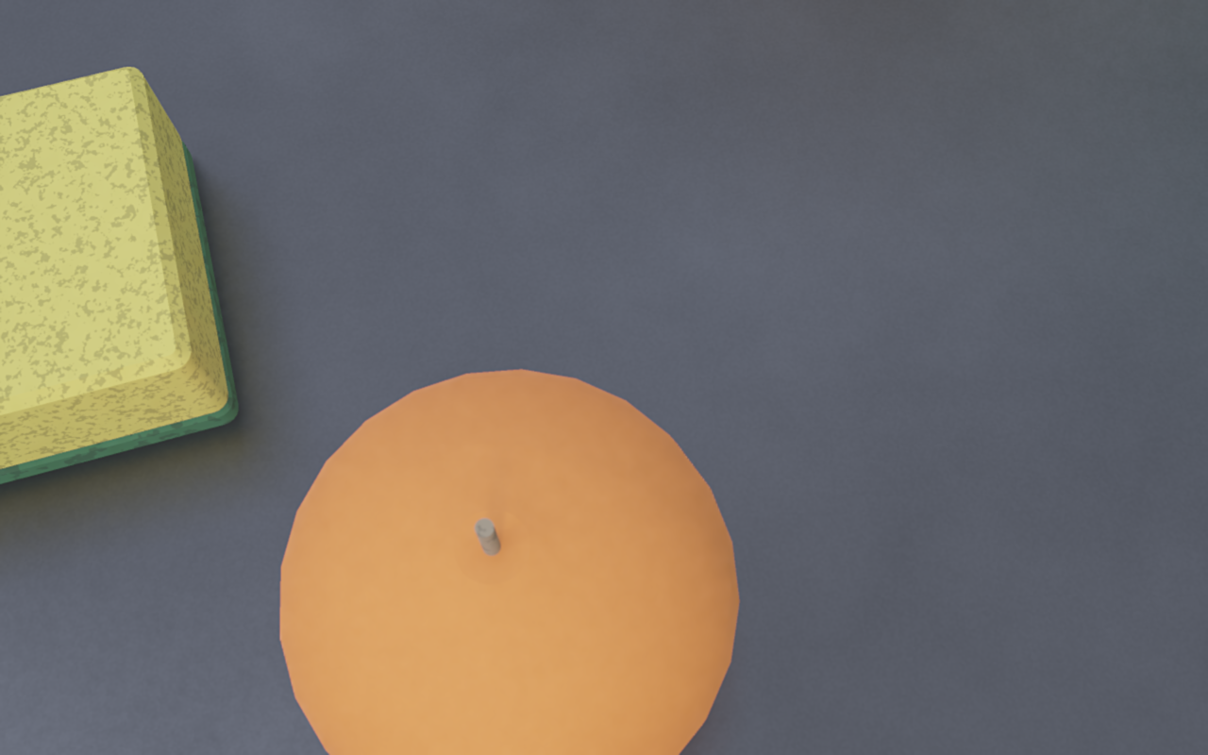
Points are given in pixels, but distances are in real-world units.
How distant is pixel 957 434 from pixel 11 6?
9.02 inches

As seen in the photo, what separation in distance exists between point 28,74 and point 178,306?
0.308ft

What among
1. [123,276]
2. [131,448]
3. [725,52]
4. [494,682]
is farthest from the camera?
[725,52]

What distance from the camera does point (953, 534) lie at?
0.753 ft

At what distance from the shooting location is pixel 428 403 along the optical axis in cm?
18.0

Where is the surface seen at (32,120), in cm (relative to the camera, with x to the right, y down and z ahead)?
(-10.7, -4.8, 22.8)

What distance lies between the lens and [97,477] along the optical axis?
9.26 inches

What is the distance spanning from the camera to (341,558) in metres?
0.167

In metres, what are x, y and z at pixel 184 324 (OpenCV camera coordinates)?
(-0.074, -0.009, 0.214)

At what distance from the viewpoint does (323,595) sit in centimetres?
16.7

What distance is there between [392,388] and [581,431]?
0.257 ft

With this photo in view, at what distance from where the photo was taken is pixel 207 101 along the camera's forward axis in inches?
10.49

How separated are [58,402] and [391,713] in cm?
9.1

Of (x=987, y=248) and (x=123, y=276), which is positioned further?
(x=987, y=248)

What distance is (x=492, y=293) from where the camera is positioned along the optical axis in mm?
249

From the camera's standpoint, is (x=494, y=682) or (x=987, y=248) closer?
(x=494, y=682)

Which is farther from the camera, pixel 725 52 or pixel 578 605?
pixel 725 52

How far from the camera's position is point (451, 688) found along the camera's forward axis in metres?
0.159

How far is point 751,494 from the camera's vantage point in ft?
0.764

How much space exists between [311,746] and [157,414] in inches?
2.64

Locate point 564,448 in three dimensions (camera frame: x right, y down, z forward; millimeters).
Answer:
(-6, 10, 171)

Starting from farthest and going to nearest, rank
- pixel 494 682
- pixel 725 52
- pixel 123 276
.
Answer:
1. pixel 725 52
2. pixel 123 276
3. pixel 494 682

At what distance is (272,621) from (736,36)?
159 millimetres
